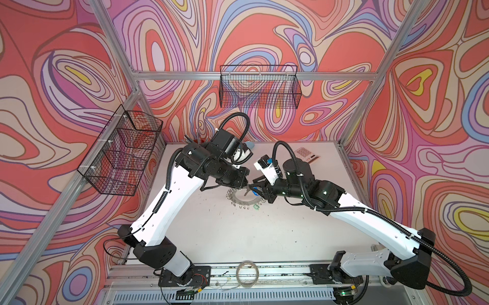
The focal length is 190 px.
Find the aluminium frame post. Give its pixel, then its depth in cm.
(149, 111), 105.8 cm
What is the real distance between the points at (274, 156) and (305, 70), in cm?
63.8
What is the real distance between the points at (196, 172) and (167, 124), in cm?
88.3
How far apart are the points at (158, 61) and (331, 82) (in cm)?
87.8
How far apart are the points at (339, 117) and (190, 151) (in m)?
1.044
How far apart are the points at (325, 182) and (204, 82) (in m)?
0.795
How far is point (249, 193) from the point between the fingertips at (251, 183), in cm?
3.7
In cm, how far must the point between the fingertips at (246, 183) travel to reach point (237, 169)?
10.2
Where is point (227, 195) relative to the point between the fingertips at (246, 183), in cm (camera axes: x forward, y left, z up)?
5.4, 7.3, -5.0
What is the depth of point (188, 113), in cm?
111.8
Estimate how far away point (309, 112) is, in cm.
112.4
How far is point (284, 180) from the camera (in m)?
0.583
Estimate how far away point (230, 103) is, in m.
1.074
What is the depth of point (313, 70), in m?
0.944
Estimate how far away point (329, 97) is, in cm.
105.4
